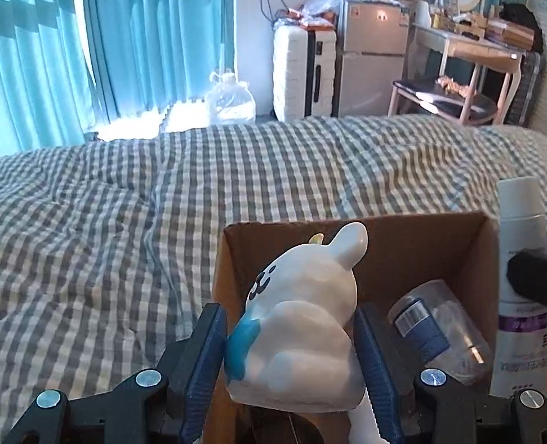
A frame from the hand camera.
Q: Compute the depth of pixel <479, 155> in camera coordinates. I need it in millimetres. Just the number.
A: 521
Q: Looking at this photo, would you say pixel <29, 97> is nearer to the camera than pixel <177, 348>?
A: No
Q: What distance is pixel <151, 41> from the camera at in millimetres? Just the number.
A: 1876
